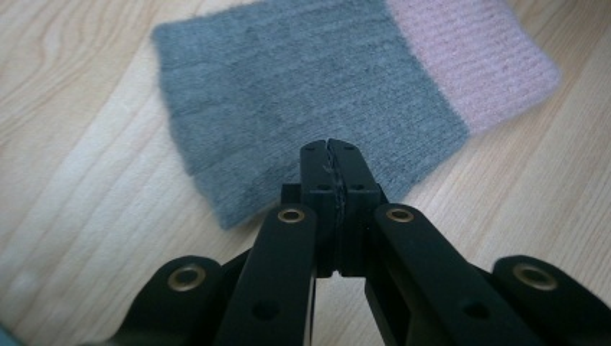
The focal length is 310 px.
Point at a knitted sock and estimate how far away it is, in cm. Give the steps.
Position in the image: (291, 72)
Endpoints: (172, 127), (552, 63)
Apparent size = √((552 - 172)² + (127 - 63)²) = 385 px
Physical size ≈ 17.2 cm
Depth = focal length · physical size / apparent size = 310 · 17.2 / 385 = 13.8 cm
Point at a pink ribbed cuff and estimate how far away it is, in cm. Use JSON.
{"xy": [493, 72], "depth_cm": 13.9}
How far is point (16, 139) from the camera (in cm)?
12.3
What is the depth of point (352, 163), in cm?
9.4
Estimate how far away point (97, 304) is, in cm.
11.3
